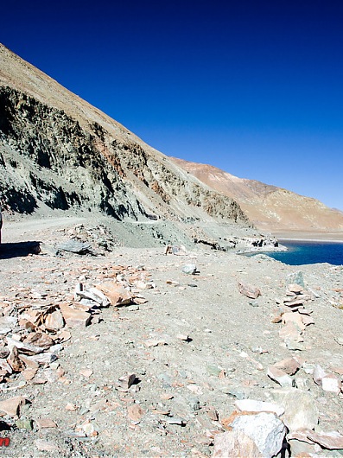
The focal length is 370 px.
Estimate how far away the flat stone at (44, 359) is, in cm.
470.7
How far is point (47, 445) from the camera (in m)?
3.125
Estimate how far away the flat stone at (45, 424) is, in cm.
347.5
